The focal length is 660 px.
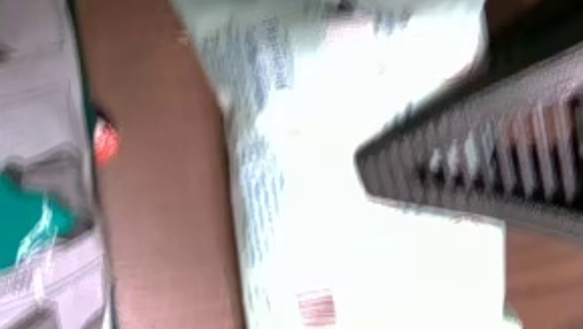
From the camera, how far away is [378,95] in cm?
16.9

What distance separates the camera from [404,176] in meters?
0.17

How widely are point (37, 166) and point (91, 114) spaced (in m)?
0.03

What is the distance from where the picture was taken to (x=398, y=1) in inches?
6.45

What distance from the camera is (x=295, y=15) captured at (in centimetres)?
16.6

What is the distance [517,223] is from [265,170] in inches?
2.63

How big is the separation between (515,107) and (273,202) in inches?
2.71

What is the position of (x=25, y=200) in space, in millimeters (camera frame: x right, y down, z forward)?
(-63, 9, 156)

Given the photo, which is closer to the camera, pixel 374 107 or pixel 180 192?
pixel 374 107

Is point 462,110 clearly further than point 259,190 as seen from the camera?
No

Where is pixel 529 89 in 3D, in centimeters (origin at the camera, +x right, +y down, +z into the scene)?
(5.3, -1.7, 14.6)

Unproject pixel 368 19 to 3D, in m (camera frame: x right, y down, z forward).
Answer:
(0.019, -0.036, 0.163)

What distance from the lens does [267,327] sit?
0.20 meters

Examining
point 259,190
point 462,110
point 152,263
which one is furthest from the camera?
point 152,263

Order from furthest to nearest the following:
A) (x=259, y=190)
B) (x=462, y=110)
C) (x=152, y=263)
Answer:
(x=152, y=263), (x=259, y=190), (x=462, y=110)

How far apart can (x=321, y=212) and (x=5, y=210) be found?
81mm

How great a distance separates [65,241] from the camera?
16.6cm

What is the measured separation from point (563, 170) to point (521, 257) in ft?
0.35

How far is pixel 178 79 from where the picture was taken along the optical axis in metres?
0.19

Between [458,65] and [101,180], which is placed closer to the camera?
[458,65]

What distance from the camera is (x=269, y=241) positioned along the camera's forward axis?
0.19 metres

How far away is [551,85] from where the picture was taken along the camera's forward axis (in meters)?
0.14

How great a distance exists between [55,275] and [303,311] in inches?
2.77
